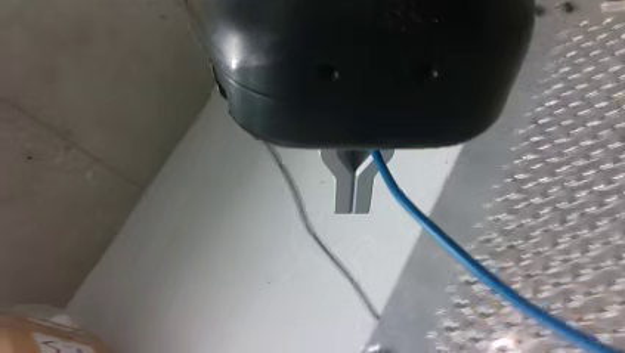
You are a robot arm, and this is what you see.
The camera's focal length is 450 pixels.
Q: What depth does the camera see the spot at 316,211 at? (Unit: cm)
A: ~147.8 centimetres.
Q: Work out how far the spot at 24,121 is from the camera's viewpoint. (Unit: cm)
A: ~198.6 centimetres.
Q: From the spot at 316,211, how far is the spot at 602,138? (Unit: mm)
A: ~1151 millimetres.
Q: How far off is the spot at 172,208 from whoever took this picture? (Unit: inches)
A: ~81.4 inches.
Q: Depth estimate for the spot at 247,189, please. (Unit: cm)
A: ~179.3 centimetres.
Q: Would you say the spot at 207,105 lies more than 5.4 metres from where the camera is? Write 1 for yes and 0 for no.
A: 0
